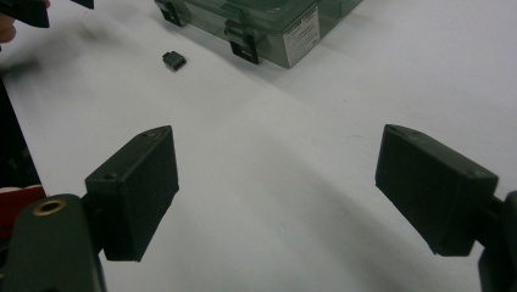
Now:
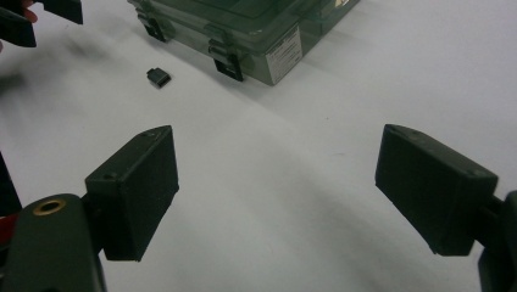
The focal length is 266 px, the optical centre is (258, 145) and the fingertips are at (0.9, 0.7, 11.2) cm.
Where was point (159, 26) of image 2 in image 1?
[175, 10]
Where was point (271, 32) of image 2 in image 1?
[289, 10]
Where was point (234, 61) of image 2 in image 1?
[250, 42]
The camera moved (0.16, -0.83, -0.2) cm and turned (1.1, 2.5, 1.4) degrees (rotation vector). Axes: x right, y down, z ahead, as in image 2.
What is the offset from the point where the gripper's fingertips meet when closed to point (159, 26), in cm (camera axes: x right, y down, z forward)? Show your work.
In image 1: (175, 10)
Lens distortion: small
Corrected for the turn = (175, 10) rotated by (-1.1, -2.5, -1.4) degrees = (160, 17)
Disparity in y = 17 − 26 = -9 px, too small to triangulate
Depth ≈ 25.7 cm
Right of the camera ≈ -9.6 cm
Down from the camera ≈ -11.7 cm
From the fingertips = (right, down, depth) − fingertips = (-9.6, -11.7, 25.7) − (0.9, 0.7, 11.2) = (-10.5, -12.4, 14.5) cm
If I closed now, would that point be between the fingertips? no
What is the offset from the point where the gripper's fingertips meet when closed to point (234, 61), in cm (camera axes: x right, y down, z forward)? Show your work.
In image 1: (250, 42)
Lens distortion: small
Corrected for the turn = (250, 42) rotated by (-1.1, -2.5, -1.4) degrees = (236, 48)
Disparity in y = 48 − 61 = -13 px
Pixels from centre = 48 − 145 = -97 px
Depth = (focal length × move down − pixels from centre × move ahead) / disparity = (266 × (-0.83) − (-97) × (-0.2)) / (-13) = (-220.78 − 19.4) / (-13) = -240.18 / (-13) = 18.5 cm
Right of the camera = (x − centre x) × depth / focal length = (234 − 258) × 18.5 / 266 = -1.7 cm
Down from the camera = (y − centre y) × depth / focal length = (61 − 145) × 18.5 / 266 = -5.8 cm
From the fingertips = (right, down, depth) − fingertips = (-1.7, -5.8, 18.5) − (0.9, 0.7, 11.2) = (-2.6, -6.5, 7.3) cm
If I closed now, would that point be between the fingertips? no
